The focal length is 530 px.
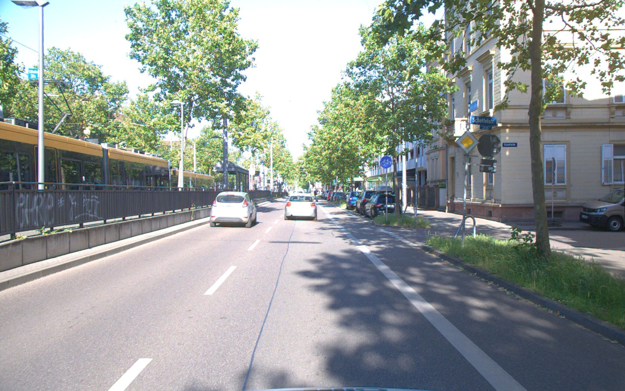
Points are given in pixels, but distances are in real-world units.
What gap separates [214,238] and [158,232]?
183 cm

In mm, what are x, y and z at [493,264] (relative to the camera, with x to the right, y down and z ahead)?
(3369, 1312, 10078)

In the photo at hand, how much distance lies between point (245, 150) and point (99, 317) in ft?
178

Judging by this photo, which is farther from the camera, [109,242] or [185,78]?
[185,78]

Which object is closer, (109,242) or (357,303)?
(357,303)

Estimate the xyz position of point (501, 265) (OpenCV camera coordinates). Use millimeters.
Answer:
(3552, 1334, 10131)

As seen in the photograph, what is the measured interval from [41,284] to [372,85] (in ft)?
58.6

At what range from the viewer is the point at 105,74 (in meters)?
62.2

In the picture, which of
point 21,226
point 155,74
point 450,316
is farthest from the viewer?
point 155,74

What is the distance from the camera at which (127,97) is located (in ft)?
205

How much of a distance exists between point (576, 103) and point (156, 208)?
20.5 metres

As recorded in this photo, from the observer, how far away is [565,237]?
19.0 m

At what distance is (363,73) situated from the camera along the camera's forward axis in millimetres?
26195

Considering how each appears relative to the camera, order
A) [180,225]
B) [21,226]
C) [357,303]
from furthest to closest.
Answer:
[180,225], [21,226], [357,303]

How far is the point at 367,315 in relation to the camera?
6695mm

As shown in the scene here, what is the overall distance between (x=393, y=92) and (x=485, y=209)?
8368mm

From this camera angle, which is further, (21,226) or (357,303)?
(21,226)

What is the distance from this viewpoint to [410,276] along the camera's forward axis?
980 centimetres

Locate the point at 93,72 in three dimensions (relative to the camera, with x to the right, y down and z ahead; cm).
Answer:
(-2517, -1279, 5915)

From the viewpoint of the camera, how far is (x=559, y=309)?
6.99m

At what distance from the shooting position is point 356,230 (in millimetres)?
20562

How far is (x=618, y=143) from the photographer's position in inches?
1030

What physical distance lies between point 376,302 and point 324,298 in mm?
758
